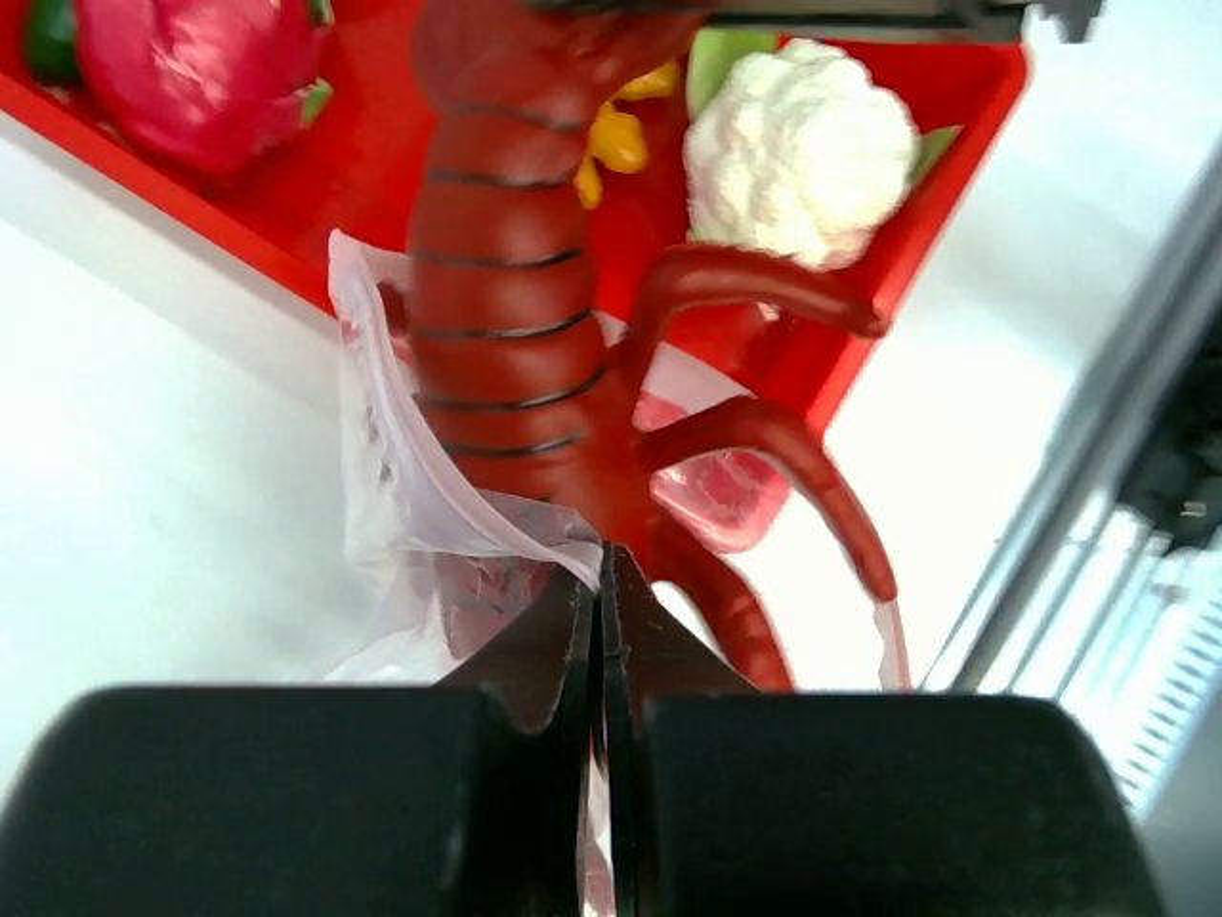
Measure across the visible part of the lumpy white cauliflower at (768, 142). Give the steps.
Actual size: about 10.5 cm
Opposite edges: (693, 123), (906, 178)
Size in pixels = sqrt((906 - 693)^2 + (178 - 123)^2) = 220 px
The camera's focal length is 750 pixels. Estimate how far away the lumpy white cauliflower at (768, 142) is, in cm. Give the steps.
Distance from the camera = focal length * actual size / size in pixels = 750 * 10.5 / 220 = 35.8 cm
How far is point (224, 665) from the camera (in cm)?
37.7
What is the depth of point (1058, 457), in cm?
44.1
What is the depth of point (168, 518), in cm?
37.5
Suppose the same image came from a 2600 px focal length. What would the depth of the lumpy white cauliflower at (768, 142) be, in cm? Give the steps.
Distance from the camera = focal length * actual size / size in pixels = 2600 * 10.5 / 220 = 124.1 cm
